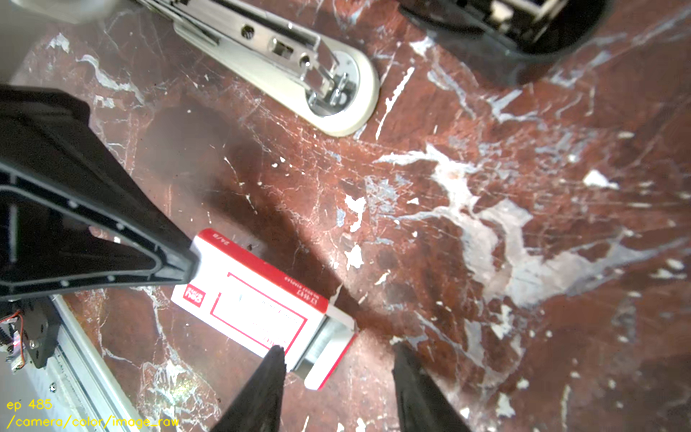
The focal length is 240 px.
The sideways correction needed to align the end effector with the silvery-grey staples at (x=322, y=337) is 0.6 cm left.
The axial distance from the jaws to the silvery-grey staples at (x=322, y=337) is 1.7 cm.
